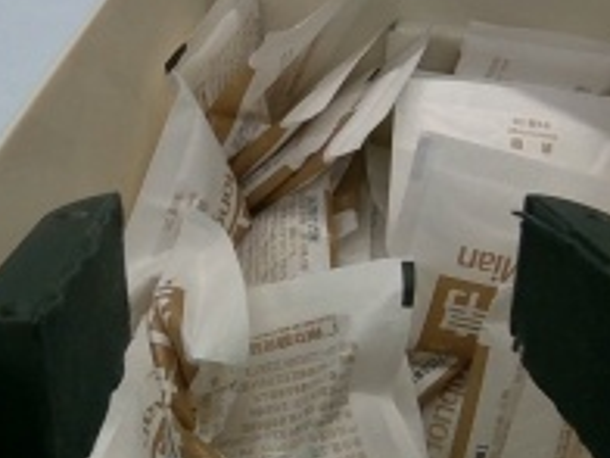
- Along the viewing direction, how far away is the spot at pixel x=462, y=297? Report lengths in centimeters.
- Approximately 15.4cm.
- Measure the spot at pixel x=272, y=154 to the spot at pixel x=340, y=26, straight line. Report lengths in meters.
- Around 0.038m, point to point.
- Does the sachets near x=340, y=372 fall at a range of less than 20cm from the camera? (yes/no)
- yes
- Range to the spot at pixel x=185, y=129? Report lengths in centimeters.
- Somewhere near 16.0cm.
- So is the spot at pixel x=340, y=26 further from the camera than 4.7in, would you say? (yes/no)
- yes
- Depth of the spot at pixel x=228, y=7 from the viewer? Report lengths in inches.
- I'd say 7.1in.
